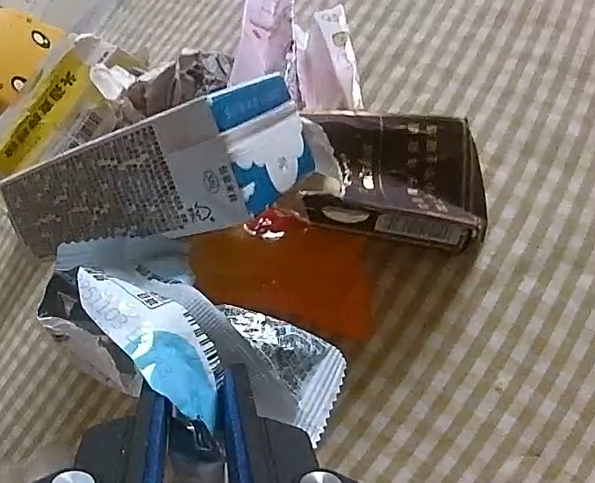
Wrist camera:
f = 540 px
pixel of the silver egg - No silver egg in view.
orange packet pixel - x=287, y=273
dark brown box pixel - x=401, y=178
